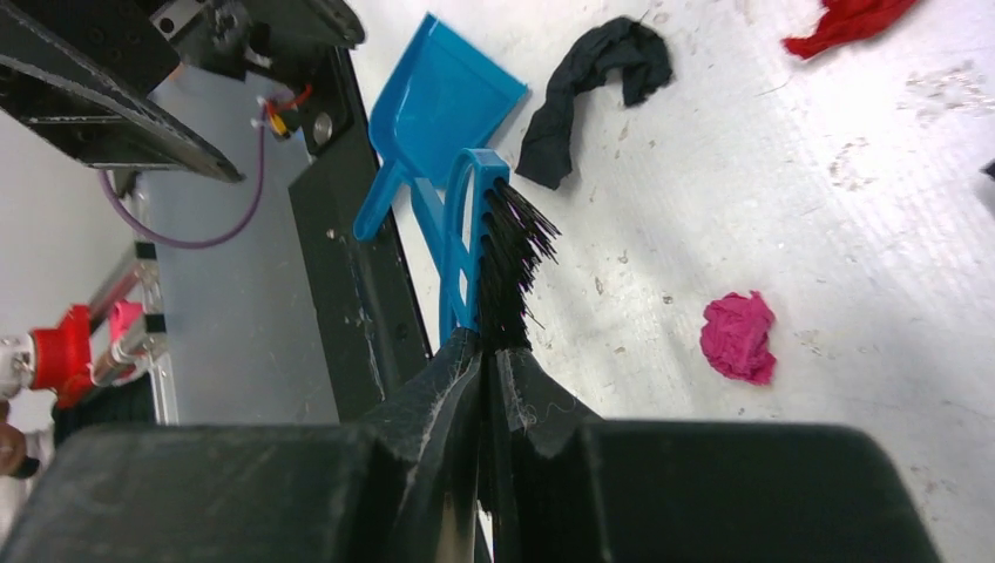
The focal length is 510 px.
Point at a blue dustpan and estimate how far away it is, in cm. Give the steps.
Pixel: (451, 96)
Opposite edges: (366, 198), (478, 50)
Size in pixels = √((478 - 366)² + (198 - 50)²) = 186 px
Real size ≈ 15.1 cm
Depth = focal length · real size / size in pixels = 510 · 15.1 / 186 = 41.4 cm
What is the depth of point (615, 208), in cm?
32.1
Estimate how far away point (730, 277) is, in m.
0.278
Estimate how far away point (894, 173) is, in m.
0.235
